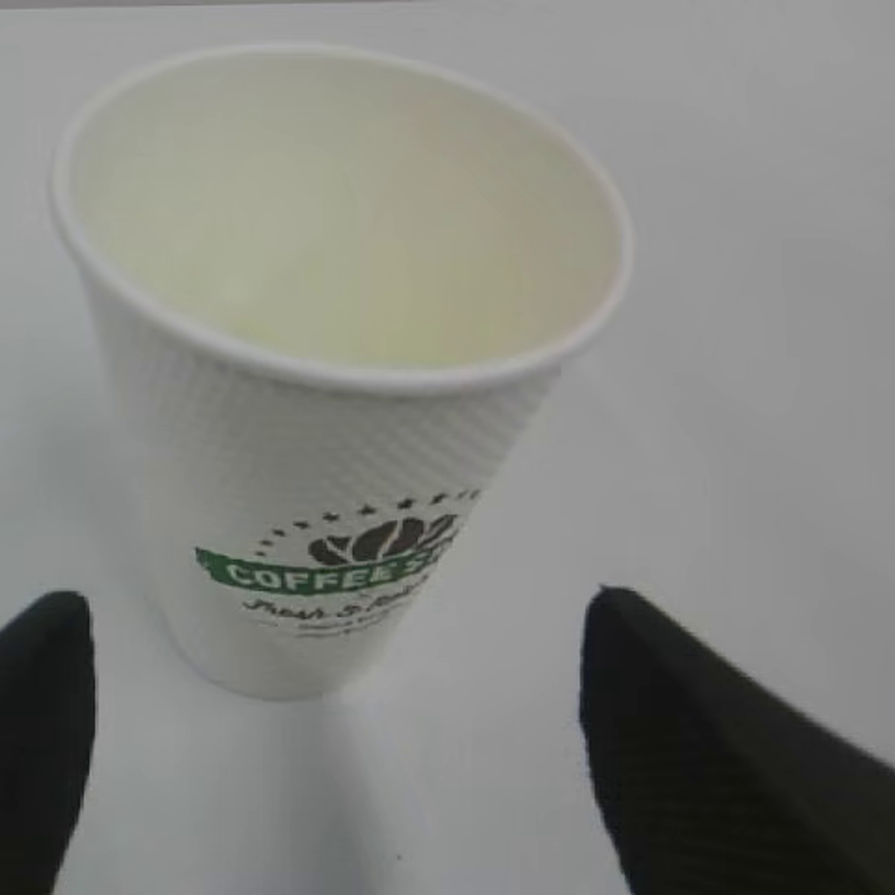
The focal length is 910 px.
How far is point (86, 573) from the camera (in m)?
0.225
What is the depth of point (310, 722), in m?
0.207
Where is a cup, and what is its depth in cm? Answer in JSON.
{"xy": [349, 260], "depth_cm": 19.5}
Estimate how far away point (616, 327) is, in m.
0.317
